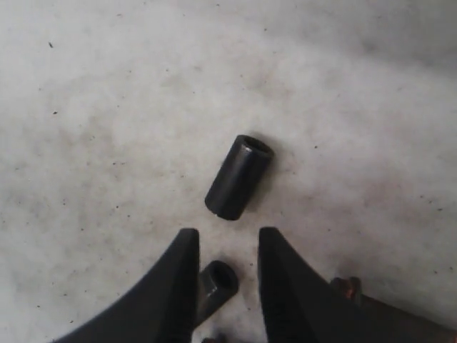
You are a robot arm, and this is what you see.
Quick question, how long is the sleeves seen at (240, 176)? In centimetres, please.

Somewhere around 3.7 cm.

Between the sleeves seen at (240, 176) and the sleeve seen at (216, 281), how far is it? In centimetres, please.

About 5.0 cm, straight-line.

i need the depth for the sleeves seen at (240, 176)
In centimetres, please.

Around 14.2 cm.

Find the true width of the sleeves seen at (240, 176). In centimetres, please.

I'd put it at 1.7 cm.

